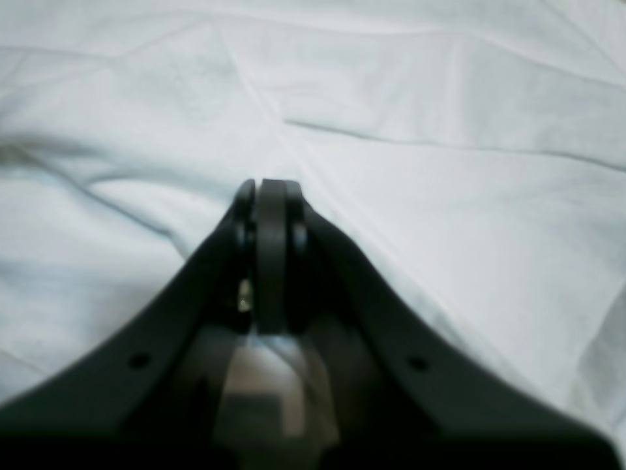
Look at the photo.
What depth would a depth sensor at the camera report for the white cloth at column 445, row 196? 129 millimeters
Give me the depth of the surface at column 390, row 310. 71 millimeters
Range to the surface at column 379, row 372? 61 millimeters
